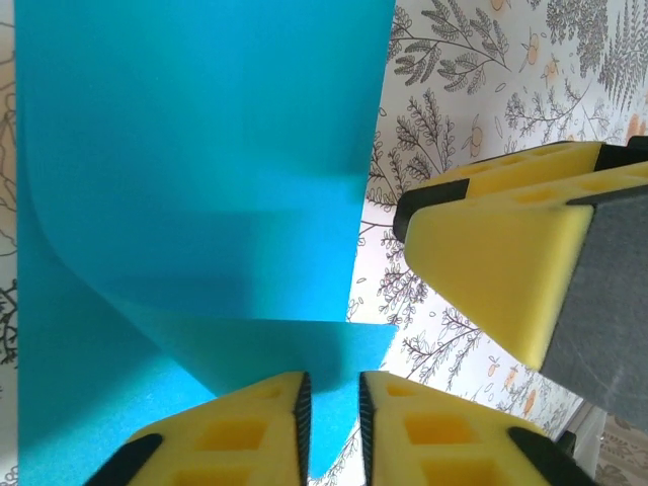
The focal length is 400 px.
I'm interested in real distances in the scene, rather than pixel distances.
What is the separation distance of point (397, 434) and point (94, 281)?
7.0 centimetres

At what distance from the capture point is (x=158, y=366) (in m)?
0.10

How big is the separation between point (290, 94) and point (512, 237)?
0.07m

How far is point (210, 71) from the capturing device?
9.4 centimetres

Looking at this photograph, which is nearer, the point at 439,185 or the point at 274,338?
the point at 274,338

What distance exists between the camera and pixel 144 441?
0.06 meters

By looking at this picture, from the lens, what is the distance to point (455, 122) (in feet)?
0.56

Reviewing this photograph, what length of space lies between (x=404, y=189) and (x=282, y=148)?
0.197 feet

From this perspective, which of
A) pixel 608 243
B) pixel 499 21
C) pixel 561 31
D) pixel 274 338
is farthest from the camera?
pixel 561 31

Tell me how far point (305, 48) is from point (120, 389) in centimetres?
10.2

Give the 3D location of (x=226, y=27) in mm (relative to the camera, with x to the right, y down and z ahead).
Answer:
(-24, -52, 95)

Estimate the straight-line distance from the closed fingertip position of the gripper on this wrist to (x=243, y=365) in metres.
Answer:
0.02

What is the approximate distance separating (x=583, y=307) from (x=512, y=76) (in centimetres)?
16.0

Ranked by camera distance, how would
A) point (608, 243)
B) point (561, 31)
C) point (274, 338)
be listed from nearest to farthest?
1. point (608, 243)
2. point (274, 338)
3. point (561, 31)

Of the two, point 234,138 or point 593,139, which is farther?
point 593,139

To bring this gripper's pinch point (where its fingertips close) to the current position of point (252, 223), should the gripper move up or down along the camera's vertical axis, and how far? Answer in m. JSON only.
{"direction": "up", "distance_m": 0.040}

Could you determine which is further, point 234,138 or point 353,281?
point 353,281

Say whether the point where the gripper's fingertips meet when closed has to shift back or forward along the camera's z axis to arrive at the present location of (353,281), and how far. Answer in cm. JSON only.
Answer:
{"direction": "forward", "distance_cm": 5.1}

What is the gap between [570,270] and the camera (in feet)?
0.25

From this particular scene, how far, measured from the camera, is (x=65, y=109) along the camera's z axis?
0.08 m

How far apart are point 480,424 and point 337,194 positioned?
8.3 centimetres

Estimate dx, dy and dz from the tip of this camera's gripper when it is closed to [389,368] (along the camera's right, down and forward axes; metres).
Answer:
(0.025, 0.020, 0.078)

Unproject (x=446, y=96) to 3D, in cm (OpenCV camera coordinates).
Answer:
(4.9, -6.0, 16.1)

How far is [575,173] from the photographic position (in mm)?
117

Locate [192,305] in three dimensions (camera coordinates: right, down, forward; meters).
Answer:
(-0.035, 0.016, 0.103)

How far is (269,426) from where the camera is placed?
6.6 cm

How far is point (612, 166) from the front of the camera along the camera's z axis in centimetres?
11.6
